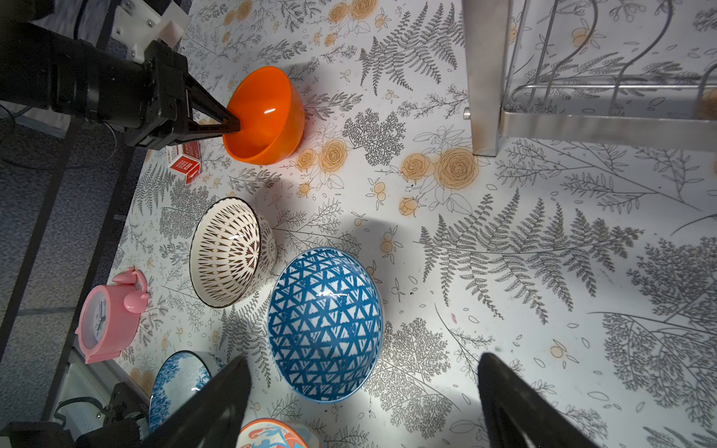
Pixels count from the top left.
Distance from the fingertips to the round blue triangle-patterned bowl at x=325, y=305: 17.4 centimeters.
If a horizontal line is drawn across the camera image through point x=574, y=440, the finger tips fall above it.
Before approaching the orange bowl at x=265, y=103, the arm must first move 13.0 centimeters to the left and 7.5 centimeters up.
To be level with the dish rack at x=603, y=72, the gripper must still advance 17.5 centimeters.
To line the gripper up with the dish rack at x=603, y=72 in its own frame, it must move 10.2 centimeters up.
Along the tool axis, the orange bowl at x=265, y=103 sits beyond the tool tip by 29.9 centimeters.
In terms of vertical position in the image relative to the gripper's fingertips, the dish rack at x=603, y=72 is further up.
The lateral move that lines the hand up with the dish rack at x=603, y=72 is 19.6 centimeters to the right.
